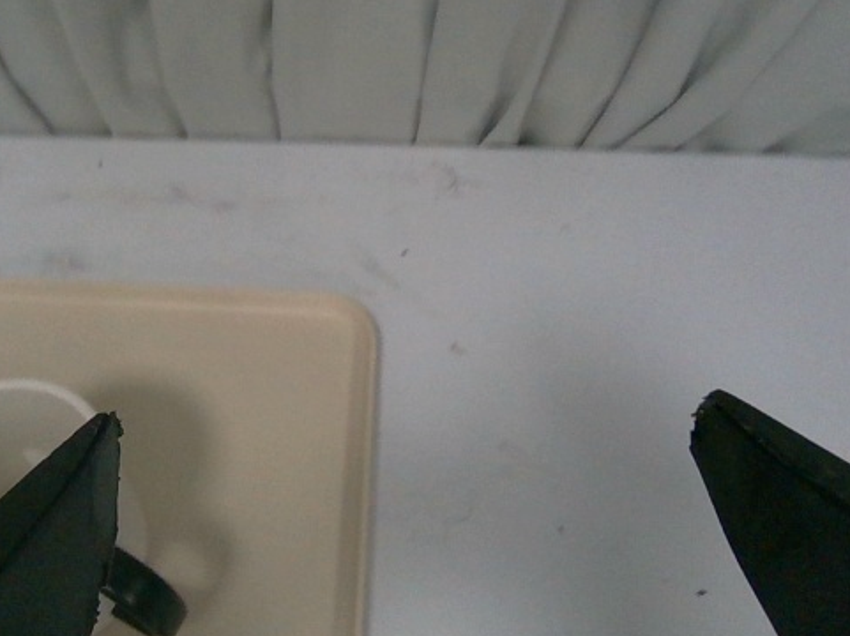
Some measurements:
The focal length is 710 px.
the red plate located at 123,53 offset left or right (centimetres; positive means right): Red plate not found
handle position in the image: 147,603
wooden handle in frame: No
